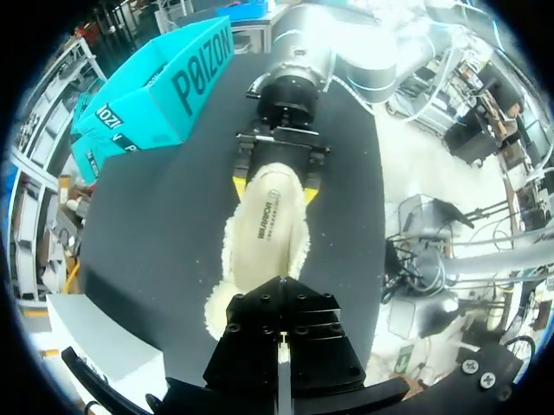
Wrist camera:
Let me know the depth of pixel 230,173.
Roughly 11.4 in from the viewpoint.
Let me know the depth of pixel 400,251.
Roughly 34.0 in from the viewpoint.
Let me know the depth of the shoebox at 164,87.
Roughly 7.5 in from the viewpoint.
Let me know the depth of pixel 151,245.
Roughly 10.0 in from the viewpoint.
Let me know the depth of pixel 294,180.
Roughly 9.4 in from the viewpoint.
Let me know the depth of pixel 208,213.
Roughly 10.7 in from the viewpoint.
